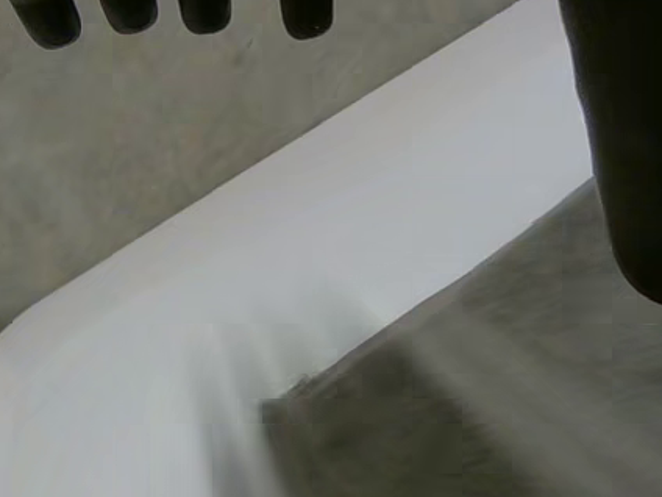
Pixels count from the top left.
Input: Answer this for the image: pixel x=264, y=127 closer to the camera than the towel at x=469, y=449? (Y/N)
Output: N.
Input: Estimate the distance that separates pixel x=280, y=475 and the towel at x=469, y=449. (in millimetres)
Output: Approx. 87 mm.
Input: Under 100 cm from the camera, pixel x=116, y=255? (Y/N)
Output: Y.
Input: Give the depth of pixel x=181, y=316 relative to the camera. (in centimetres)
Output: Approx. 44.0 cm.
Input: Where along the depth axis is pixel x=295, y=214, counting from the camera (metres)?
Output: Approx. 0.486 m.
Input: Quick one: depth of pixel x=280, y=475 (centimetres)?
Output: Approx. 27.4 cm.
